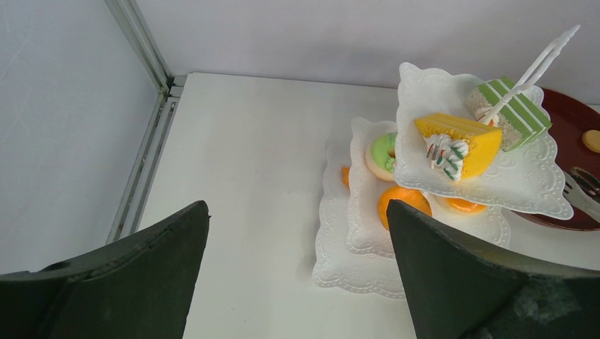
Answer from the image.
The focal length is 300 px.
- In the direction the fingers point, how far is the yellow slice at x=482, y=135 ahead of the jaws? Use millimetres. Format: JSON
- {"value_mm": 85}
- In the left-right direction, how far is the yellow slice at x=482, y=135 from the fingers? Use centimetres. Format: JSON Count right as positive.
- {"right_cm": 14.0}
